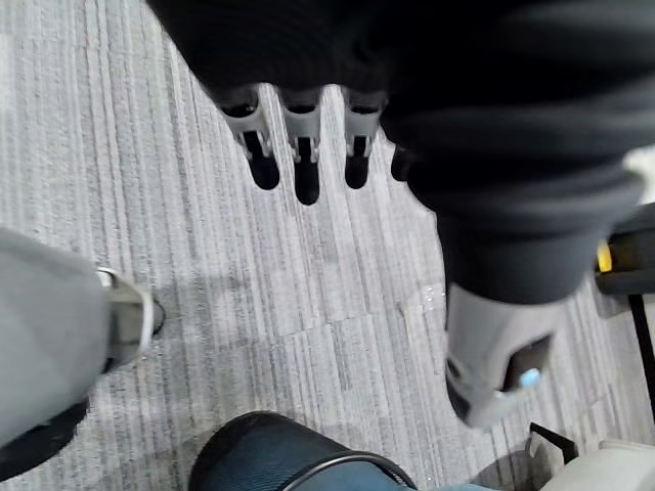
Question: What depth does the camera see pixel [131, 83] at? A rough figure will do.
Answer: approximately 46 cm

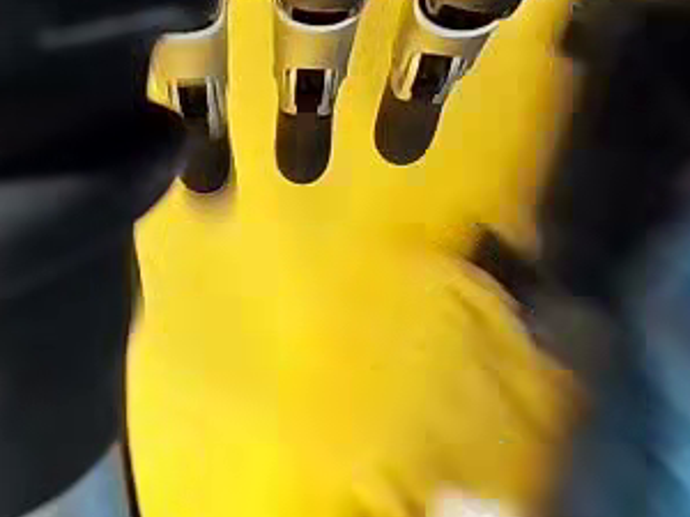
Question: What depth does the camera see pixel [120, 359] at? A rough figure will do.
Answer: approximately 6 cm

